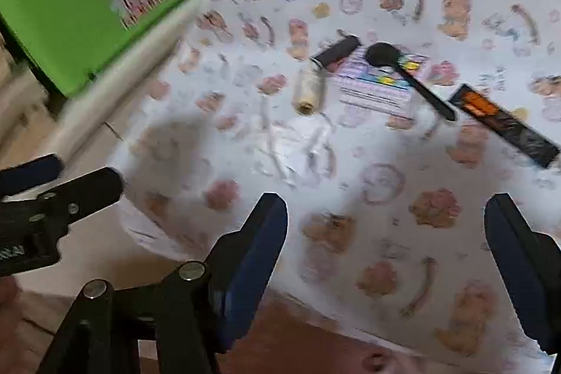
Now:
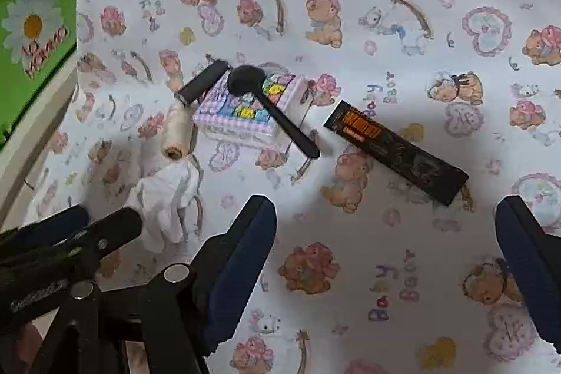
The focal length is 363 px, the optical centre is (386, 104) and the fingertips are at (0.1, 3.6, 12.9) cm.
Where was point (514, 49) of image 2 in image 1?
out of view
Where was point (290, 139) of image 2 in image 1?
[428, 106]
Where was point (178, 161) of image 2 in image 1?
[309, 115]
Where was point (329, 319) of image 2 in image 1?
[451, 248]
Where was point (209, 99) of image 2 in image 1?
[347, 66]
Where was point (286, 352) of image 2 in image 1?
[412, 274]
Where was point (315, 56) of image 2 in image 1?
[440, 44]
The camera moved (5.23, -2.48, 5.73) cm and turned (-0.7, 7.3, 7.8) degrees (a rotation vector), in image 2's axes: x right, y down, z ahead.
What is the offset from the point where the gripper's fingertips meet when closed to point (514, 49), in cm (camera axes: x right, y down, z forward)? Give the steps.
Same point in image 1: out of view, so can't triangulate
Depth by eye ≈ 23.7 cm
Right of the camera ≈ 8.8 cm
Down from the camera ≈ -3.8 cm
From the fingertips = (right, down, depth) - fingertips = (8.8, -3.8, 23.7) - (0.1, 3.6, 12.9) = (8.7, -7.4, 10.8) cm
Would the fingertips close on that exact spot? no
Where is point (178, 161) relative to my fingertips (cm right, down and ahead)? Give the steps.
Same point in image 1: (309, 115)
Lens distortion: too large to triangulate
Depth by eye ≈ 23.4 cm
Right of the camera ≈ -15.4 cm
Down from the camera ≈ 4.2 cm
From the fingertips = (right, down, depth) - fingertips = (-15.4, 4.2, 23.4) - (0.1, 3.6, 12.9) = (-15.5, 0.6, 10.5) cm
Would the fingertips close on that exact spot? no
